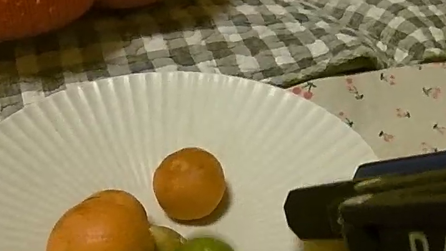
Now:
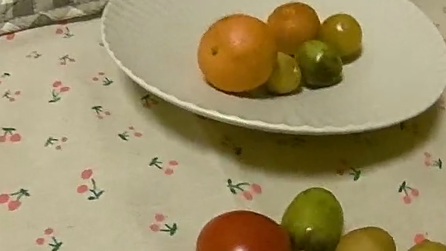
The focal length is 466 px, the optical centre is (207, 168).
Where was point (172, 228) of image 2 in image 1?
out of view
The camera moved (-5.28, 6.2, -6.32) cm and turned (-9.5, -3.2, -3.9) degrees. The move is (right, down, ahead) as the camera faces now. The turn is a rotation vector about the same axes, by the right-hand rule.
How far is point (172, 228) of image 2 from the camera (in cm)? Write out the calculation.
Same point in image 1: out of view, so can't triangulate
Depth ≈ 20.5 cm
